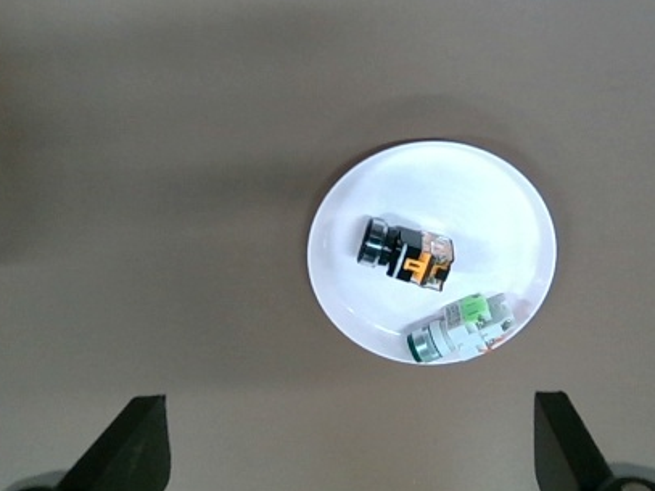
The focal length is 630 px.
- Say the component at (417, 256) slides left. Does it end up farther from the gripper?
- no
- quick one: does the plate at (454, 190) have to move left or right to line up with the gripper?
- left
